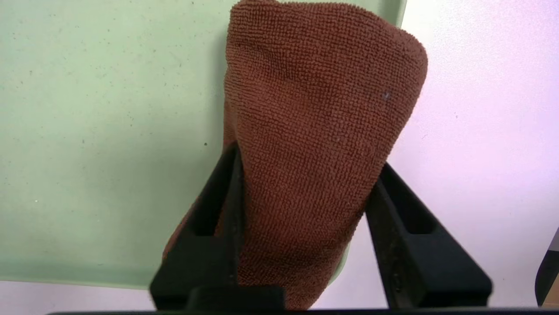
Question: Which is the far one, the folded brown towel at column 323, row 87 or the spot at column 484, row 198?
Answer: spot at column 484, row 198

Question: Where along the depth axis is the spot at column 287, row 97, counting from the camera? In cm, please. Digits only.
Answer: 10.5

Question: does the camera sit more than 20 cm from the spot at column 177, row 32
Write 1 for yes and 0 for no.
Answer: 0

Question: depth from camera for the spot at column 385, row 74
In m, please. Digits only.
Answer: 0.098

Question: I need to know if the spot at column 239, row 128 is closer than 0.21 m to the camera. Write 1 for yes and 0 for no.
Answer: 1

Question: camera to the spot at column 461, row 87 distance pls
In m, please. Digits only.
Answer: 0.149

